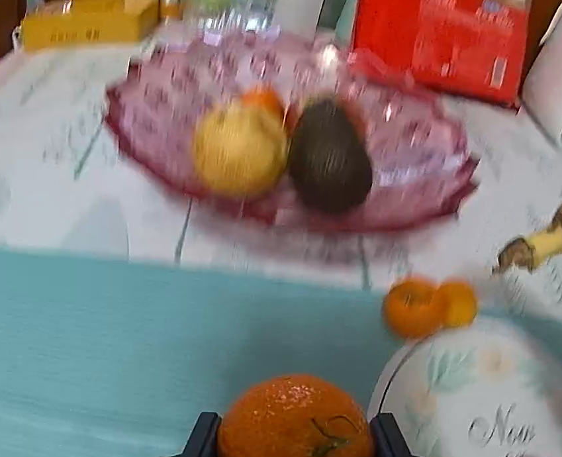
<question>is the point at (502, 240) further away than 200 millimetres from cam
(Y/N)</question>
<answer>Y</answer>
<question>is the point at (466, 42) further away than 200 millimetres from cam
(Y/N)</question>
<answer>Y</answer>
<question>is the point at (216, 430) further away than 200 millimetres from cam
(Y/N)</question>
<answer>N</answer>
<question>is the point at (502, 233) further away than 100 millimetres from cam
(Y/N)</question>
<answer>Y</answer>
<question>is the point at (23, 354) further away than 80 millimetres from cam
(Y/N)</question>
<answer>Y</answer>
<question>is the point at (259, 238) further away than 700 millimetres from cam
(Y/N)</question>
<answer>N</answer>
